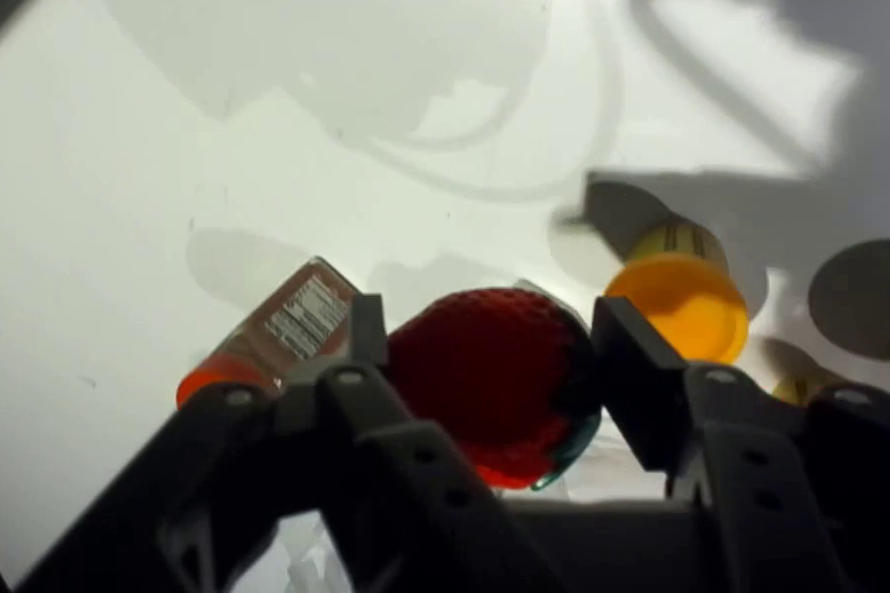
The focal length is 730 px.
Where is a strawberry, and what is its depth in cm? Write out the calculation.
Pixel: (480, 374)
Edges: (432, 303), (582, 450)
Size in pixels = sqrt((582 - 432)^2 + (450 - 303)^2) = 210 px
True size ≈ 4.4 cm
Distance = focal length * true size / size in pixels = 730 * 4.4 / 210 = 15.3 cm
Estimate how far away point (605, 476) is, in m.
0.349
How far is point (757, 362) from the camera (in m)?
0.318
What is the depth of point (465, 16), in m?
0.307
